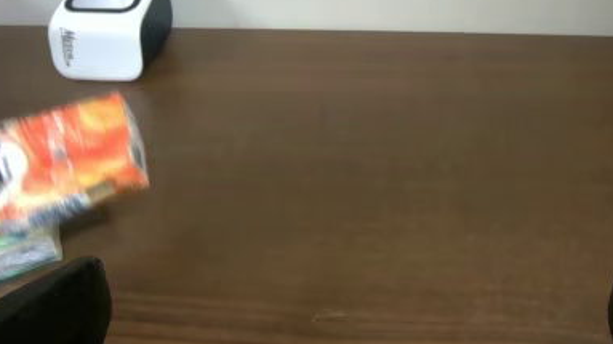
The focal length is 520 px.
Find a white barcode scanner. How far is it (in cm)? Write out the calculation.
Position in the image: (111, 24)
Edge pixels: (52, 19), (170, 19)
Size in pixels = 170 - 52 = 118 px
Physical size ≈ 11.5 cm
Depth = focal length × physical size / size in pixels = 520 × 11.5 / 118 = 50.7 cm
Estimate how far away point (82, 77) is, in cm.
50.8
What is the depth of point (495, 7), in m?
0.618
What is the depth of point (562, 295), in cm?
29.8
